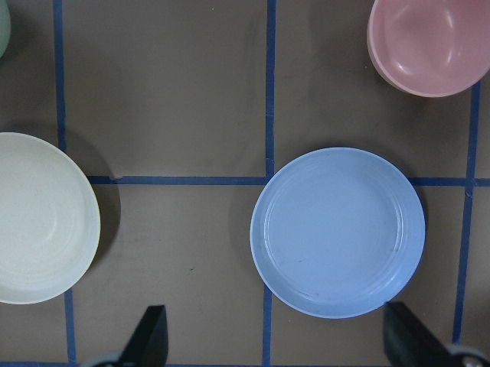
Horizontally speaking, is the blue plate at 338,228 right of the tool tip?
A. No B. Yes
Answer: B
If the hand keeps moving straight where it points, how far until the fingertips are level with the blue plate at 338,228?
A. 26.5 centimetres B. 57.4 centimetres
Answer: A
